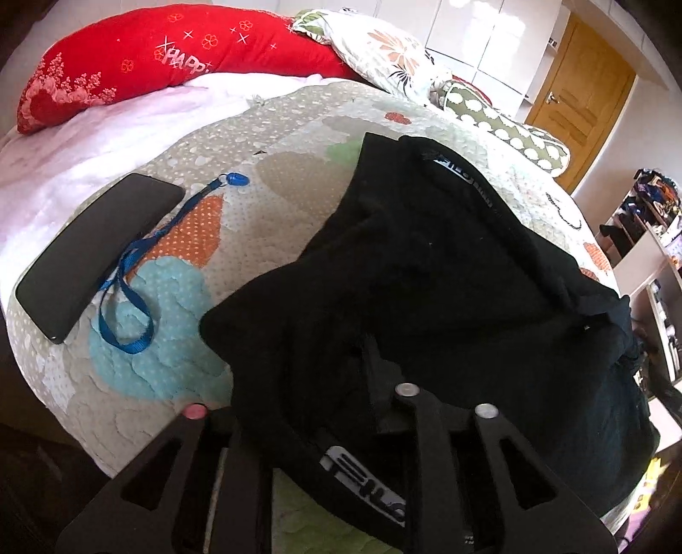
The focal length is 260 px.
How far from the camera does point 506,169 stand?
386 mm

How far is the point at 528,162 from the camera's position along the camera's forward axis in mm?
501

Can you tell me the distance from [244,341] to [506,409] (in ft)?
0.512

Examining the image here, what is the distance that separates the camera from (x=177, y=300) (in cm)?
12.7

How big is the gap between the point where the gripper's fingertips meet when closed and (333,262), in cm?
4.3

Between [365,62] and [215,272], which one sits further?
[365,62]

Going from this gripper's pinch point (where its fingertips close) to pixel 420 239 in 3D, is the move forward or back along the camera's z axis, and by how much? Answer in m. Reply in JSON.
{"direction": "forward", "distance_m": 0.053}

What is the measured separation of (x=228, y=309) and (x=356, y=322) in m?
0.063

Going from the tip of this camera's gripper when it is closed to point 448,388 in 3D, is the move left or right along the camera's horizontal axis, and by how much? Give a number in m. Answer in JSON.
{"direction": "right", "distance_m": 0.061}

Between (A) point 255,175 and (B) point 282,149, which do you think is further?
(B) point 282,149

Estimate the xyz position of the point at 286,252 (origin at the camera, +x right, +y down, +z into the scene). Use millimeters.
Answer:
(-33, -17, 167)

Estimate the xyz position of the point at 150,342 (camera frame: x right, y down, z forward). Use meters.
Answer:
(-0.096, 0.033, 0.107)

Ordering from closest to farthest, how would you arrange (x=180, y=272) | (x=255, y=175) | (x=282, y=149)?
(x=180, y=272)
(x=255, y=175)
(x=282, y=149)

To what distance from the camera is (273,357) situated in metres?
0.097

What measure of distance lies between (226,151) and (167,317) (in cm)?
19.2

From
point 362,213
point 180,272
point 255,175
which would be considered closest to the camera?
point 180,272

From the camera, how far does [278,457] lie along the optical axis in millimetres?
61

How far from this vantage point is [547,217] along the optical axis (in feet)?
1.024

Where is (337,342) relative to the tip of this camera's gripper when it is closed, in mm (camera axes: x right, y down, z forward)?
(0, -4, -8)

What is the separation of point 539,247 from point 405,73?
0.538 metres

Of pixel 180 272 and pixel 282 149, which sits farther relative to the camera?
pixel 282 149

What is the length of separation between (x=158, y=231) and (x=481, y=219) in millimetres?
269

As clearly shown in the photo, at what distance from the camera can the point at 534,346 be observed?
0.157 metres

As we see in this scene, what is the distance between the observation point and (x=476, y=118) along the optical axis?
0.511 metres

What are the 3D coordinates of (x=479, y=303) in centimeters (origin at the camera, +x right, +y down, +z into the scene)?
(10.3, 1.8, 17.0)

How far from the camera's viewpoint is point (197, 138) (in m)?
0.240

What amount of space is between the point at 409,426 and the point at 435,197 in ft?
0.661
